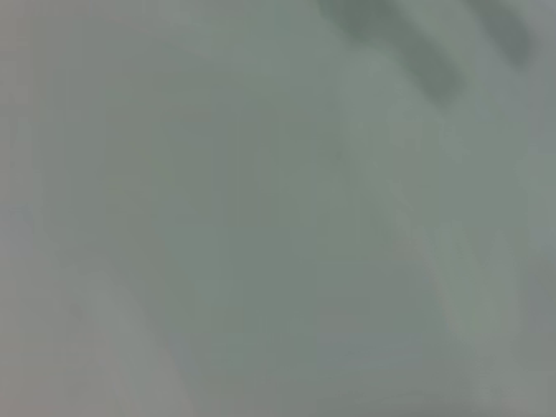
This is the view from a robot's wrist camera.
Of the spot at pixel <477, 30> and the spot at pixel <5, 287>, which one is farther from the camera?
the spot at pixel <477, 30>
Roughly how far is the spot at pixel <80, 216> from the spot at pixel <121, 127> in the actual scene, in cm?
2.9 cm
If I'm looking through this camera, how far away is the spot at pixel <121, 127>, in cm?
26.4 cm
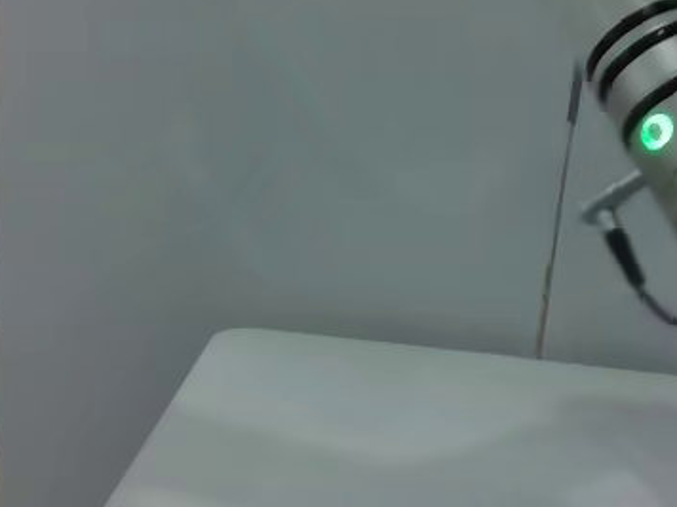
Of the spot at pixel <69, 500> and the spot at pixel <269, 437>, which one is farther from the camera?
the spot at pixel <69, 500>
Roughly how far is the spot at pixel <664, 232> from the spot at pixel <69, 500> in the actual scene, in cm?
49.0 cm
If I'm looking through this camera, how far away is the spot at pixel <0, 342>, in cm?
86.4 cm
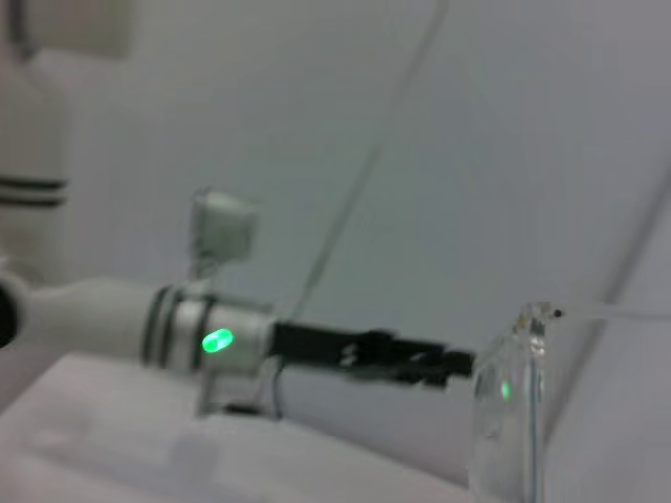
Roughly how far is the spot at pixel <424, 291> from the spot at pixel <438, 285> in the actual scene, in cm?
2.1 cm
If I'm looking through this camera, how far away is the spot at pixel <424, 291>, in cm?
82.1 cm
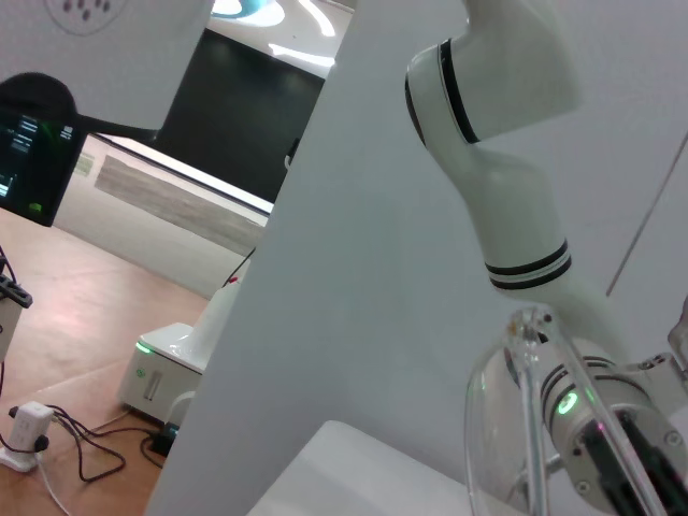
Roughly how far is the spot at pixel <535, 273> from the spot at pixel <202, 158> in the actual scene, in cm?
581.4 cm
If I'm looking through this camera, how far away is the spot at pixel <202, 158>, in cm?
598.2 cm
